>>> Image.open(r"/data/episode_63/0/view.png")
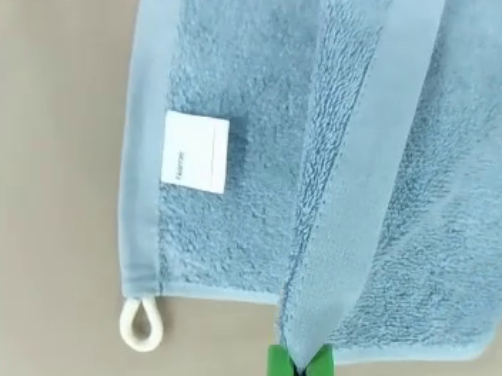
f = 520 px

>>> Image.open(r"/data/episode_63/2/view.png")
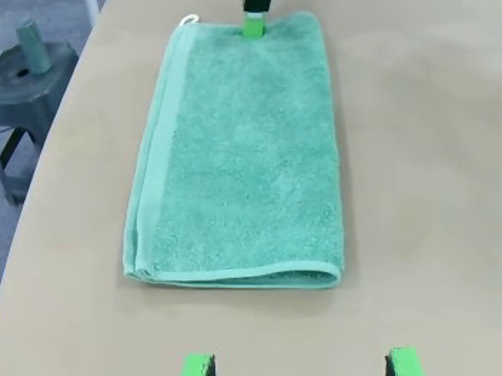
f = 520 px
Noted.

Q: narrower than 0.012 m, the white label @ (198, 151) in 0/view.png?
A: No.
